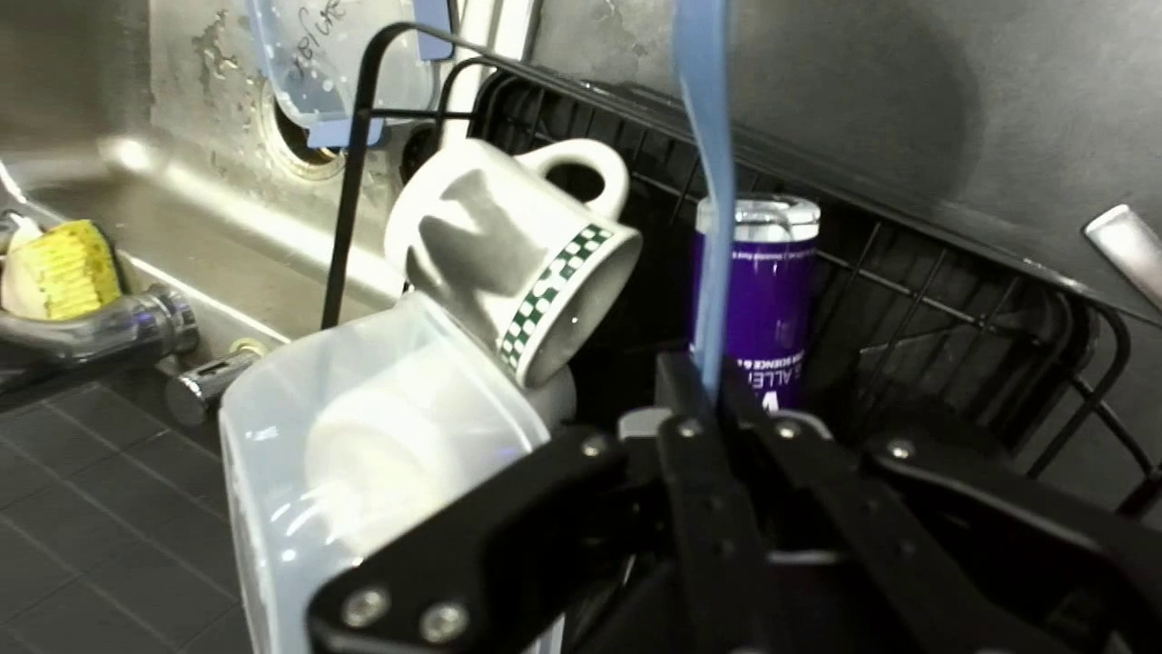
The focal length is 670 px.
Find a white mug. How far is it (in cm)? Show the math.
Pixel: (518, 255)
Opposite edges: (425, 163), (613, 301)
Span in the image = √((613 - 425)² + (301 - 163)²) = 233 px
Real span ≈ 9.6 cm
Depth = focal length × real span / span in the image = 670 × 9.6 / 233 = 27.6 cm
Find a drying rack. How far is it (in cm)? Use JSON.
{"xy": [954, 348], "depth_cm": 29.3}
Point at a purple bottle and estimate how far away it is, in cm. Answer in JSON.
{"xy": [776, 219], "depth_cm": 24.9}
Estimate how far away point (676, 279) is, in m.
0.335
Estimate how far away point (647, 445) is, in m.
0.130
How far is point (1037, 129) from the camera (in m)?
0.284
